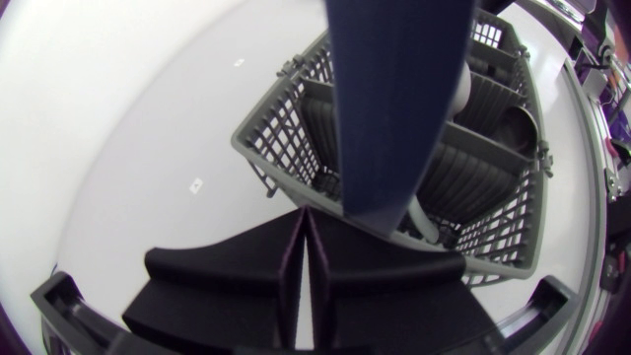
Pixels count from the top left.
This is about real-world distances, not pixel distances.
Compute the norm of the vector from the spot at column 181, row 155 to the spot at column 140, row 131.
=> Around 17.1 cm.
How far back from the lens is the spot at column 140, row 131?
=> I'd estimate 34.6 cm.
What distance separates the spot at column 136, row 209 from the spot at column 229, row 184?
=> Roughly 17.2 cm.
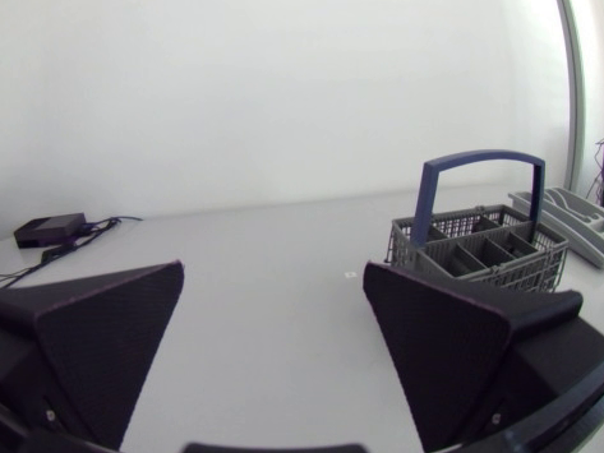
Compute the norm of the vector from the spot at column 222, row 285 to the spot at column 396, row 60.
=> Around 74.3 cm.
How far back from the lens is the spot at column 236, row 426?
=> I'd estimate 22.4 cm.
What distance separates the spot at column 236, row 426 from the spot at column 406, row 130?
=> Roughly 82.3 cm.
